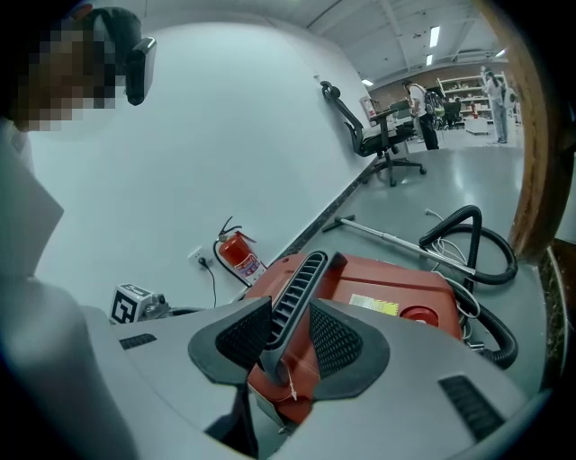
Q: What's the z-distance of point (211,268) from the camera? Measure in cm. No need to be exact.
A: around 63 cm
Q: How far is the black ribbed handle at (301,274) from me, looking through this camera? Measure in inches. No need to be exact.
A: around 5 in
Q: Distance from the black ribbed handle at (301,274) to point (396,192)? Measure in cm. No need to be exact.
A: around 123 cm
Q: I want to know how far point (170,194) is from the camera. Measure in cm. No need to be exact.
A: around 50 cm
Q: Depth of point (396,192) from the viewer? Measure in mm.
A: around 932 mm
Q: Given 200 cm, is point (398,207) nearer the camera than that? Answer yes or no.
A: yes
